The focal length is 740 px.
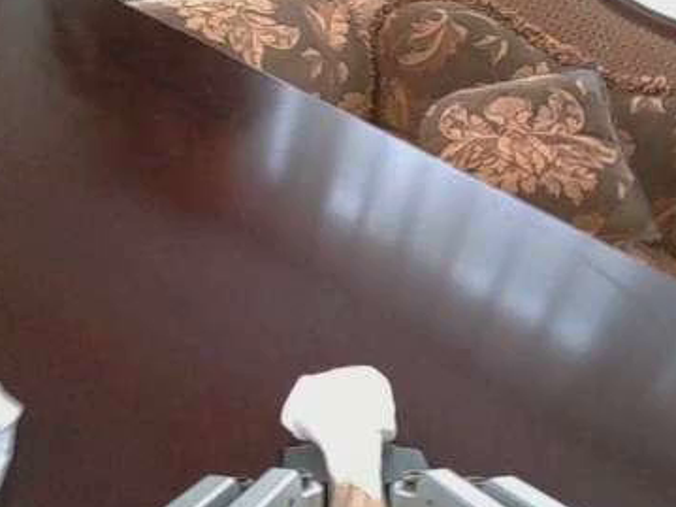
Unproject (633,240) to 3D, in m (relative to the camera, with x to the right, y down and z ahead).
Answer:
(0.458, -0.019, 1.160)

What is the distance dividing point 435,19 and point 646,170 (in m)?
0.470

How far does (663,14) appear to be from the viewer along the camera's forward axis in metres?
1.437

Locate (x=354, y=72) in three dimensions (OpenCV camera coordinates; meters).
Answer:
(0.031, -0.342, 1.421)

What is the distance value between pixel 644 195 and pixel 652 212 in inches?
1.23

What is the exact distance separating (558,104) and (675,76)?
24.3 centimetres

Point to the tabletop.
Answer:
(96, 215)

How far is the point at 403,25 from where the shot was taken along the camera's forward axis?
1.427 metres

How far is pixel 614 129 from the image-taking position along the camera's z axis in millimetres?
1255

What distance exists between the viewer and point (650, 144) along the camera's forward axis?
1.264m

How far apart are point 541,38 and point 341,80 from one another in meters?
0.373

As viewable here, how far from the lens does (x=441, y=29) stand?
4.574 feet

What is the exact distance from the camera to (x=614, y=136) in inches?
48.47

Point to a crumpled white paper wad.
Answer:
(339,408)

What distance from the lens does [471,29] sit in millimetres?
1382

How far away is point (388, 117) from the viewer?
1463mm
